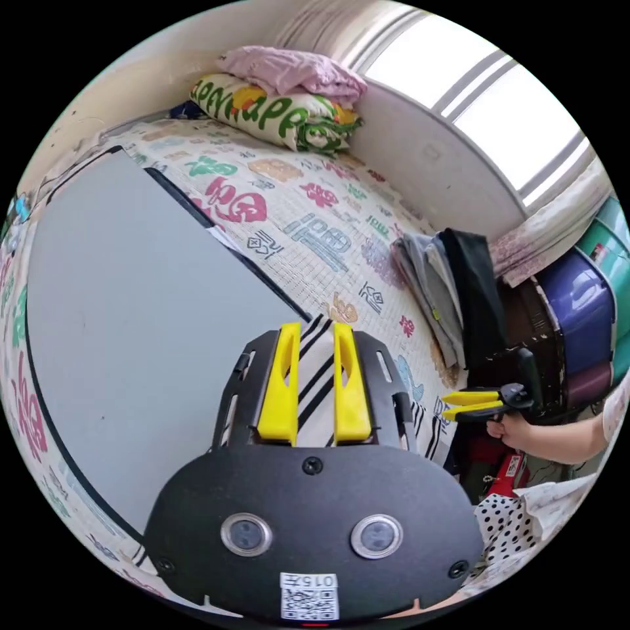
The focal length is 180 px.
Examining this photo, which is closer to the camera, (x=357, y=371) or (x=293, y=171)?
(x=357, y=371)

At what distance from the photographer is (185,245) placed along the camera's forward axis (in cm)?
19.9

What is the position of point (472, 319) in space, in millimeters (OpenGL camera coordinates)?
(326, 2, -308)

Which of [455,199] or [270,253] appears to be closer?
[270,253]

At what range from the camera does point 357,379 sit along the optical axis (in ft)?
0.262

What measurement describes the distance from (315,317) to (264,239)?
0.498 feet

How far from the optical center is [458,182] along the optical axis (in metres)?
0.568

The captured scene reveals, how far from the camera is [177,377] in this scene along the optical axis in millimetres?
142

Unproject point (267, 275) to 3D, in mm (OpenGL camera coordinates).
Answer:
(-69, 60, -241)

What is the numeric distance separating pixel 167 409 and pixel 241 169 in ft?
1.665

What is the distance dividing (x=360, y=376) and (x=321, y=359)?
12.9 centimetres

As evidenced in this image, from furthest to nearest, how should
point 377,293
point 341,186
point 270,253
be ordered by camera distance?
point 341,186, point 377,293, point 270,253

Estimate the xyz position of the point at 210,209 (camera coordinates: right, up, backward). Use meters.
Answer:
(-0.183, 0.189, -0.248)

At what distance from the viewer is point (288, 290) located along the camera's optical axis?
24.7 cm

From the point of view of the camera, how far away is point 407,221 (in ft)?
2.054

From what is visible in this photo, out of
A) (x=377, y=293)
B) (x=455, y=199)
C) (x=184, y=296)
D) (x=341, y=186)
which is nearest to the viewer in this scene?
(x=184, y=296)

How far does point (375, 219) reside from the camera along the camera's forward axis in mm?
488

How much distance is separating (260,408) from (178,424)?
13.5 cm

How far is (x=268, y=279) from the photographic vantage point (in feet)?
0.788

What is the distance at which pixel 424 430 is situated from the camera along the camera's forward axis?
0.775 ft

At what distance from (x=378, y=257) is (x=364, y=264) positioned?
6.5cm

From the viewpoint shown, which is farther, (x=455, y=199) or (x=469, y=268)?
(x=455, y=199)

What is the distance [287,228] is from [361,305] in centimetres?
19.0
